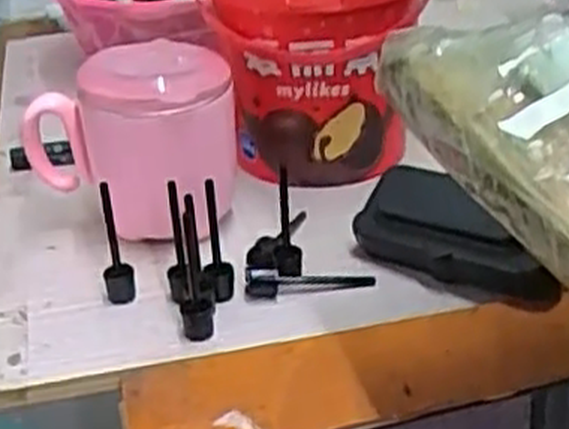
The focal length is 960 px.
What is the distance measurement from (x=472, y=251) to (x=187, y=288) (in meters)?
0.136

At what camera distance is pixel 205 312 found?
1.419ft

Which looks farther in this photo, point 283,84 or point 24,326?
point 283,84

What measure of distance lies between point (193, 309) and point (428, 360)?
10.8cm

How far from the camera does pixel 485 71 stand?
1.018 feet

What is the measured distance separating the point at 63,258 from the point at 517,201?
30.9 centimetres

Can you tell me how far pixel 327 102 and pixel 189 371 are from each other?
0.594 feet

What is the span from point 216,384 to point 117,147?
15.0cm

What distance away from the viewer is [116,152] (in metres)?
0.502

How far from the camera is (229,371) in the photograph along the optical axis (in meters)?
0.418

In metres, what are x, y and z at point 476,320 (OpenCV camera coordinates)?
(0.087, 0.048, 0.433)

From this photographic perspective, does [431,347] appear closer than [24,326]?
Yes

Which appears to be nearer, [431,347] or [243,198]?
[431,347]

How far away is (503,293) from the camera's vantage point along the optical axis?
446mm

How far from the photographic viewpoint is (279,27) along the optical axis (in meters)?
0.504

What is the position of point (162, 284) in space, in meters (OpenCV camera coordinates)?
(-0.061, 0.035, 0.478)

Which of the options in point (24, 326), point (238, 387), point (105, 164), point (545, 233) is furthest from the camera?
point (105, 164)

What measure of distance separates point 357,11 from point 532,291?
0.169 m

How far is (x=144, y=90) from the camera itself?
46.6 cm

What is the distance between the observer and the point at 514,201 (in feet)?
0.864

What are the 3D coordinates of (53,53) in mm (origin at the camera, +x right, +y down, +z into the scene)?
(-182, -127, 749)

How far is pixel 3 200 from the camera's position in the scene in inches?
22.03

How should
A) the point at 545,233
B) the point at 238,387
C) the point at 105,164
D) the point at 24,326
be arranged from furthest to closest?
the point at 105,164, the point at 24,326, the point at 238,387, the point at 545,233
